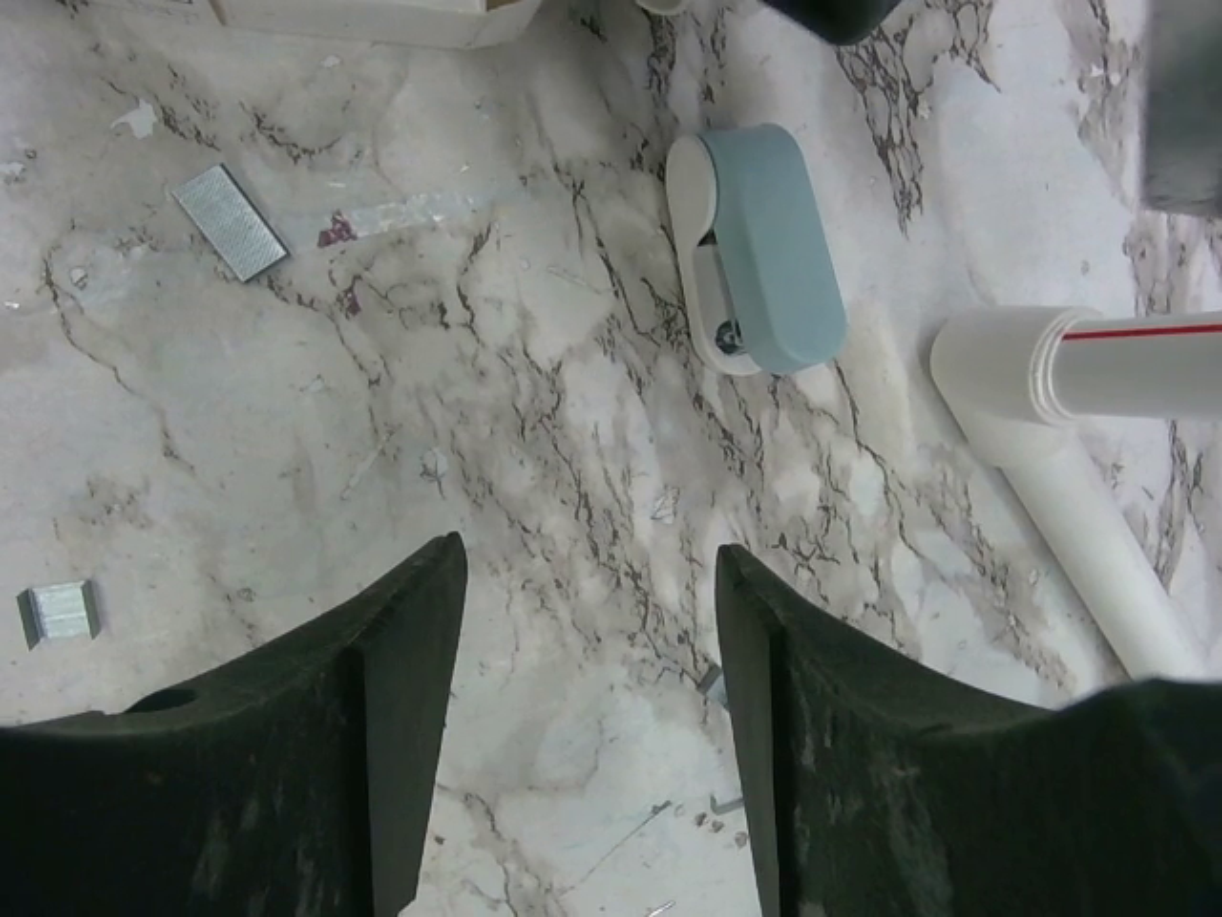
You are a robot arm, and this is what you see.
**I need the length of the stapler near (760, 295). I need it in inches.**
I'd say 2.4 inches.

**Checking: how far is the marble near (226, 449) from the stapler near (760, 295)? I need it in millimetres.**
About 135 millimetres, straight-line.

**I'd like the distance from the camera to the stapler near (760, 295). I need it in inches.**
Somewhere near 7.1 inches.

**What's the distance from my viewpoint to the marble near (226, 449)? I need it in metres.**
Looks like 0.180 metres.

